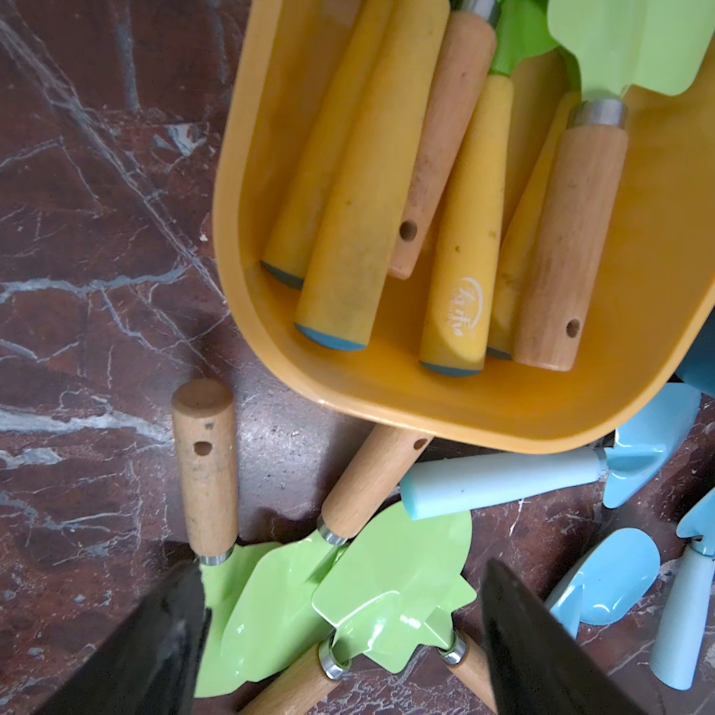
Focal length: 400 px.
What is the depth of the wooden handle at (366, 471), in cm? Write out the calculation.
Physical span ≈ 2.3 cm
Edges: (351, 460), (391, 490)
Span in the image = sqrt((391 - 351)^2 + (490 - 460)^2) = 50 px
Distance = focal length * physical span / span in the image = 400 * 2.3 / 50 = 18.4 cm
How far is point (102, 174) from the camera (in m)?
0.143
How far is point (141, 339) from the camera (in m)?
0.165
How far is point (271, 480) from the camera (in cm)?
20.2
